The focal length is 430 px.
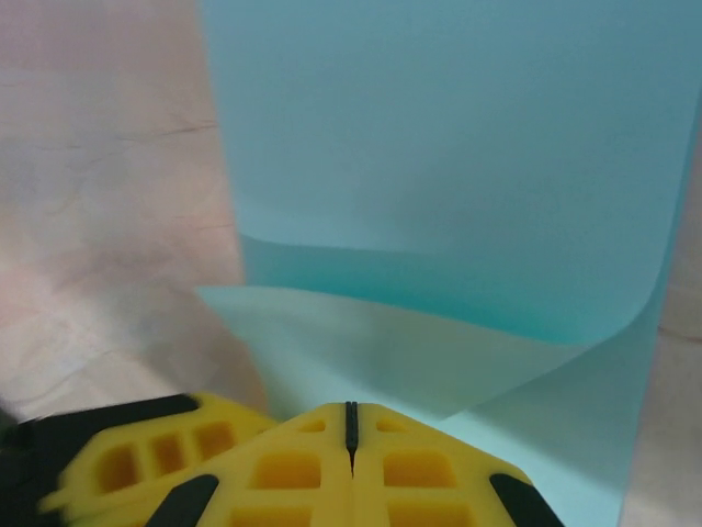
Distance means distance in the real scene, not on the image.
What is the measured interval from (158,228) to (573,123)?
12.4 cm

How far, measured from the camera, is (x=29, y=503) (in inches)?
3.59

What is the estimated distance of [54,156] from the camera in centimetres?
16.7

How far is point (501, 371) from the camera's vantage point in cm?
9.0

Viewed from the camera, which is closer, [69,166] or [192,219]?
[192,219]

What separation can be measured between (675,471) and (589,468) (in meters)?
0.014

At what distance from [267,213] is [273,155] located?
16 mm

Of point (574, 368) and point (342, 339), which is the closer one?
point (574, 368)

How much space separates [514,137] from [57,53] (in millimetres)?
153

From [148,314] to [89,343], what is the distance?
0.208 feet

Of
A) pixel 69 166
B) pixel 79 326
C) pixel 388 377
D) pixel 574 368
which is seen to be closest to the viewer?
pixel 574 368

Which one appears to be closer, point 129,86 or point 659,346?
point 659,346

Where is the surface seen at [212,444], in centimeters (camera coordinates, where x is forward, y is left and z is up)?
(11.9, 3.7, -5.0)

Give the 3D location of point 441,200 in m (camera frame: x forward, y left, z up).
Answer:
(0.086, -0.019, 0.013)

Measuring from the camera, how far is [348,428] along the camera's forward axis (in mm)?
78

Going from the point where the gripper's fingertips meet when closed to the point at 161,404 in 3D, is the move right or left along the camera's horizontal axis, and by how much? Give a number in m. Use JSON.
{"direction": "left", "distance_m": 0.052}

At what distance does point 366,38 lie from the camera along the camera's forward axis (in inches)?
3.33

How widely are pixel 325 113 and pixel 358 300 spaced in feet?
0.144

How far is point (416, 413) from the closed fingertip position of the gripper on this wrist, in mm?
21

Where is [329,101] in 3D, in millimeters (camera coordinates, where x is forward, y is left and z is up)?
(93, 4, 35)

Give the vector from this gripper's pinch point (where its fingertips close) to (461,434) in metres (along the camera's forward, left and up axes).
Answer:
(0.008, -0.026, -0.005)

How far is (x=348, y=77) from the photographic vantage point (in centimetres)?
8.9

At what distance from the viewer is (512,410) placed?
9.2 centimetres

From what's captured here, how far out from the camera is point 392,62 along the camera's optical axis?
0.083m

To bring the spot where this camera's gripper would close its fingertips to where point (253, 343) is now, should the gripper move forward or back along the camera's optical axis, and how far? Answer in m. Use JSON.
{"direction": "forward", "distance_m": 0.040}

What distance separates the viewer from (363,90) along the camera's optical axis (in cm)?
8.8

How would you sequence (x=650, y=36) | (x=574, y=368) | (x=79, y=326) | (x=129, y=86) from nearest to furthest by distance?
(x=650, y=36)
(x=574, y=368)
(x=129, y=86)
(x=79, y=326)
